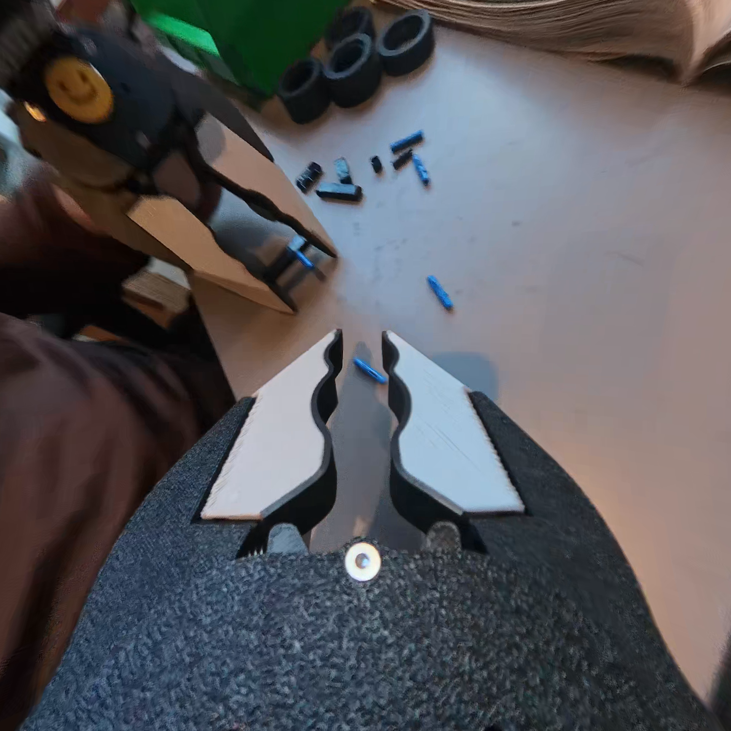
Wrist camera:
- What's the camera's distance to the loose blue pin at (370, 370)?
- 18.2 centimeters.
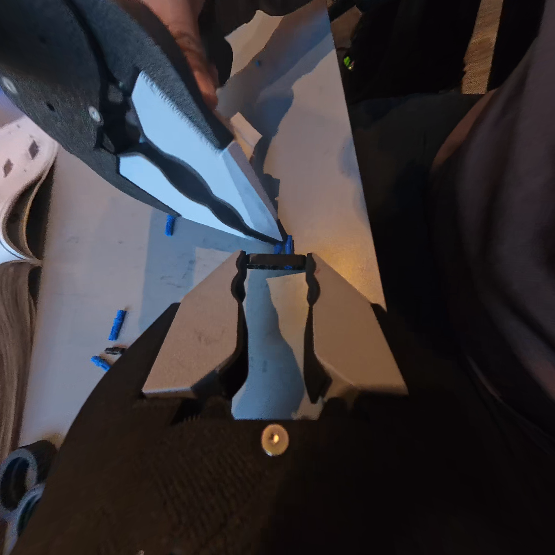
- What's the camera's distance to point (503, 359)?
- 14.8 centimeters.
